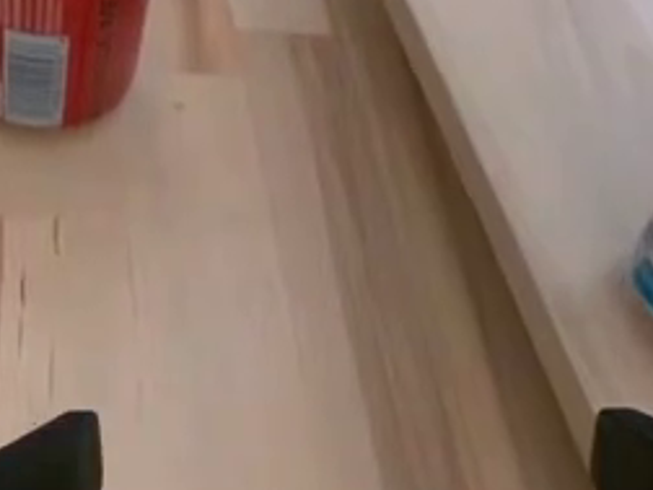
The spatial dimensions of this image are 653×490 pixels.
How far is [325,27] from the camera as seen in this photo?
1.151ft

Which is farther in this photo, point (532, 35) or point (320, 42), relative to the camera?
point (320, 42)

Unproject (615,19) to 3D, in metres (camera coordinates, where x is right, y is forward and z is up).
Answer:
(0.110, 0.333, 0.086)

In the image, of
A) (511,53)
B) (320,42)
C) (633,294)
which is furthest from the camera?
(320,42)

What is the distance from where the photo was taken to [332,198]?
0.990 ft

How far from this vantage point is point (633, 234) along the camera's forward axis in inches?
10.70

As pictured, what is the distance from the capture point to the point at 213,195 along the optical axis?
28.6 cm

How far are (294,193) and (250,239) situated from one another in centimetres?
2.8

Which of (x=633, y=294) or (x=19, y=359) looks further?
(x=633, y=294)

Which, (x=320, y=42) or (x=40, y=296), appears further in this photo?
(x=320, y=42)

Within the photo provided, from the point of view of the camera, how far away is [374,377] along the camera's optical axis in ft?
0.875

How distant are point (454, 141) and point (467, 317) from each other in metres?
0.060

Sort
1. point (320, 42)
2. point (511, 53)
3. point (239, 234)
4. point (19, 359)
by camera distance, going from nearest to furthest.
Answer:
point (19, 359), point (239, 234), point (511, 53), point (320, 42)

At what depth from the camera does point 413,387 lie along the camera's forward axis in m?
0.268

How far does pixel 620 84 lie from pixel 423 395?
0.136 m

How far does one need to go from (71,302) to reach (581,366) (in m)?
0.149

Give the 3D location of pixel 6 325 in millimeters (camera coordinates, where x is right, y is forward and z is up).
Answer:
(-92, 237, -23)

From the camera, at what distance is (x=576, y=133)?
0.290 metres

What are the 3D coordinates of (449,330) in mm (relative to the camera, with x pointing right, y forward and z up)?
(41, 286, -29)

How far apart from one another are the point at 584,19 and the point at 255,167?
0.138 meters

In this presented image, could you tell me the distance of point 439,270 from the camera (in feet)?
0.979

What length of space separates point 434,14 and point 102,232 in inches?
5.43

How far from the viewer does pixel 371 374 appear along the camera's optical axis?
0.266 meters
